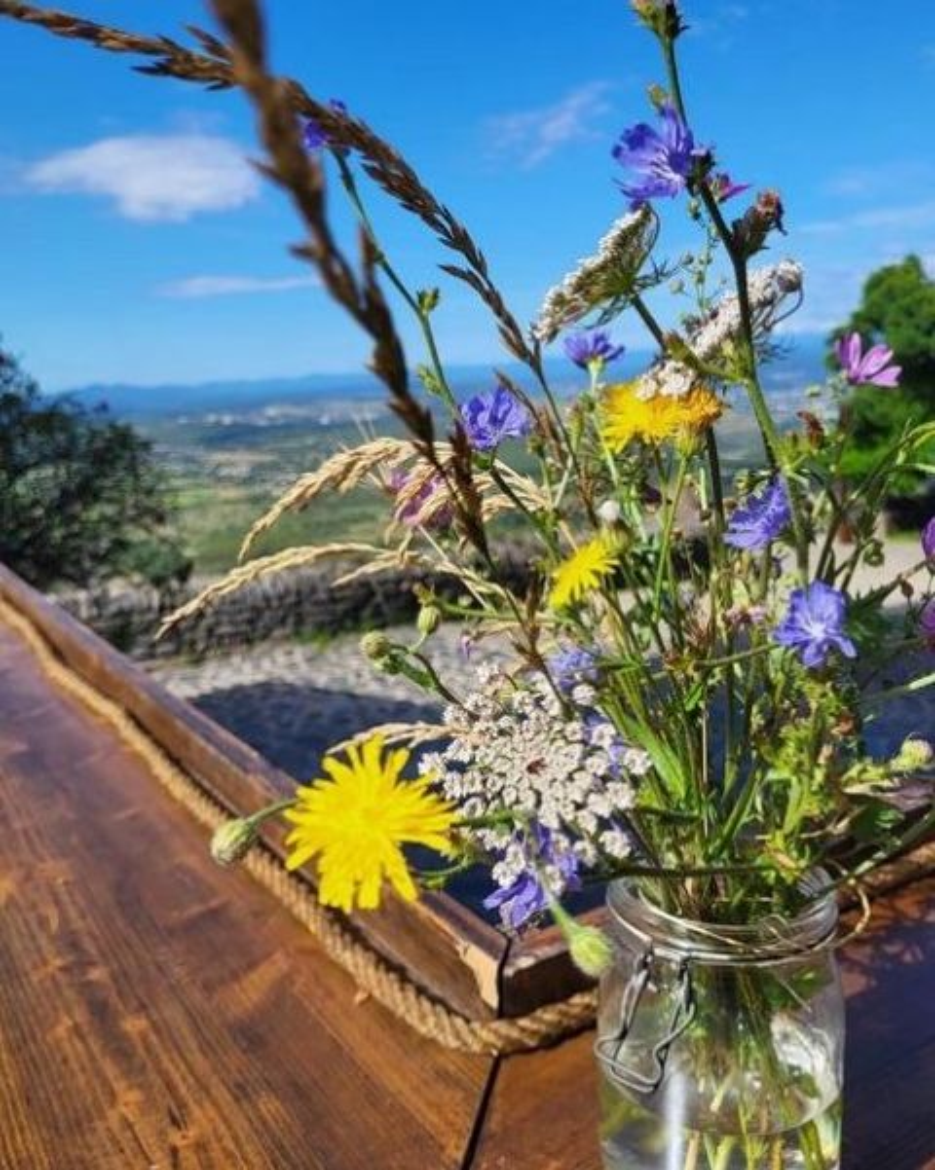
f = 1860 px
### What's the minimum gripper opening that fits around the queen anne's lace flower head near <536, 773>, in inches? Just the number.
2.8

